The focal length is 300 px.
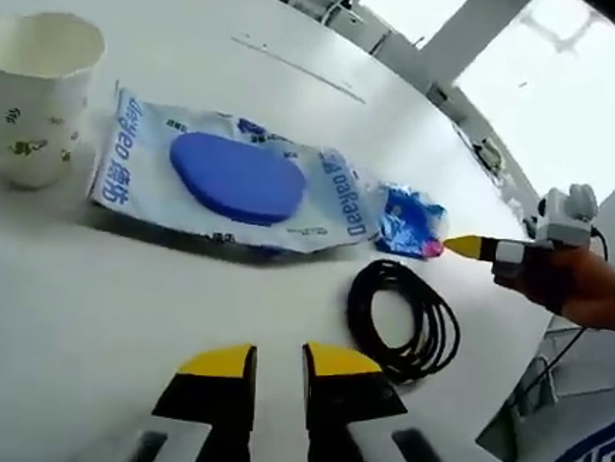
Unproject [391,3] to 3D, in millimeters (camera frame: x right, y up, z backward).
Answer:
(1230, 3038, -3106)

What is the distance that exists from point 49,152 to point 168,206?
0.076 meters

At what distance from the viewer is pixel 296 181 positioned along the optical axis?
0.788 feet

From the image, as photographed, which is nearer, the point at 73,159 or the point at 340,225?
the point at 73,159

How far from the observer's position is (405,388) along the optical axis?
0.208 m

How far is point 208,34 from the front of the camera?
33.6 centimetres

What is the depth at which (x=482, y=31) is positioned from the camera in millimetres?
2158

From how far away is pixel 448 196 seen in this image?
548 millimetres

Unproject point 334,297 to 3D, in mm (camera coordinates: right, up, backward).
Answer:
(20, -49, -216)

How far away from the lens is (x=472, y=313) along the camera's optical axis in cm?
34.8

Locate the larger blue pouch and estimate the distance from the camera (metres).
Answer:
(227, 169), 0.201 metres

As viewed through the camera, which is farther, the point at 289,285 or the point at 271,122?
the point at 271,122

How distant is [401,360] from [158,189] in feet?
0.678

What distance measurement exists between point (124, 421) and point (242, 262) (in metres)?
0.118

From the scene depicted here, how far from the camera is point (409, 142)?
582 millimetres

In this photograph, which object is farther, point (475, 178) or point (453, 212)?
point (475, 178)

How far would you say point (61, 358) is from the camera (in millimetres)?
91

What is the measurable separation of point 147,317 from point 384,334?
176 mm
